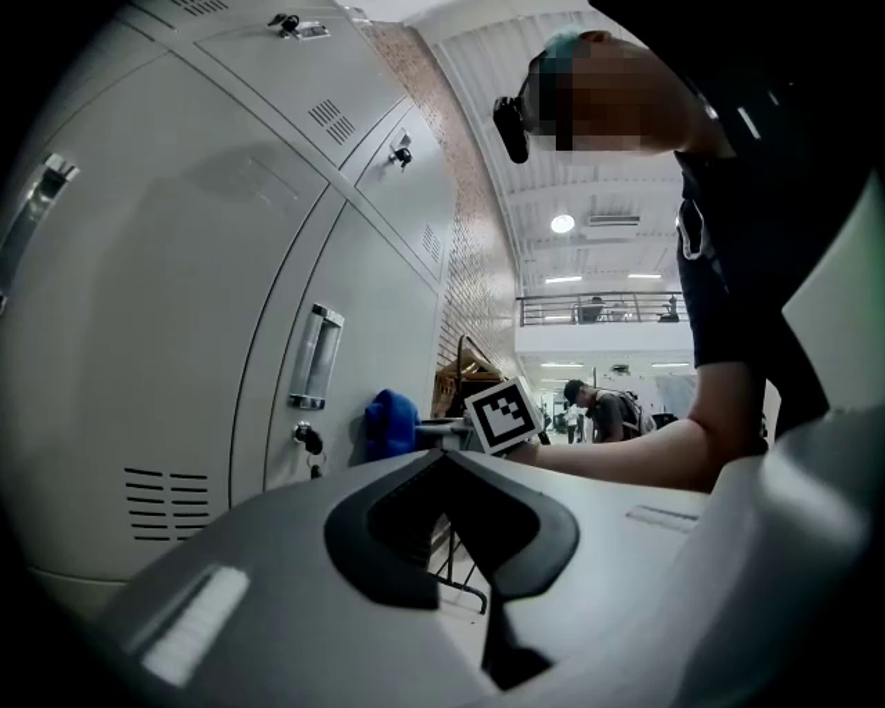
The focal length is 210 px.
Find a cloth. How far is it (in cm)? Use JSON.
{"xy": [390, 423], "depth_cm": 23.4}
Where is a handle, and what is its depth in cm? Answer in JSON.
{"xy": [317, 358], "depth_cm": 19.5}
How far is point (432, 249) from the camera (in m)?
0.423
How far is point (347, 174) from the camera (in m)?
0.213
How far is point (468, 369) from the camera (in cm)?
128.8
